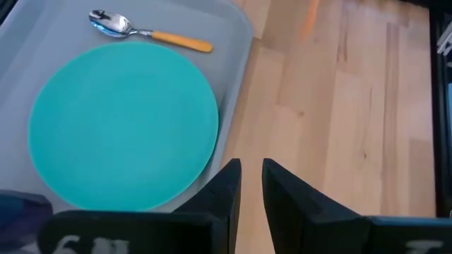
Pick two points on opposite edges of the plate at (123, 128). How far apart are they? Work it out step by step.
Real span: about 24.9 cm
Edge pixels: (29, 126), (217, 126)
Apparent span = 217 - 29 = 188 px
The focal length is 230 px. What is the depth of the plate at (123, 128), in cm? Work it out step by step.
Distance from the camera = focal length * real span / apparent span = 230 * 24.9 / 188 = 30.5 cm
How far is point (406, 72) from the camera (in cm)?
42.0
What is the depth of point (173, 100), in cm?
34.5
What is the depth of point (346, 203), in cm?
33.8
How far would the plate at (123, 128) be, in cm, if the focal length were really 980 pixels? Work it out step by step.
Distance from the camera = focal length * real span / apparent span = 980 * 24.9 / 188 = 129.8 cm
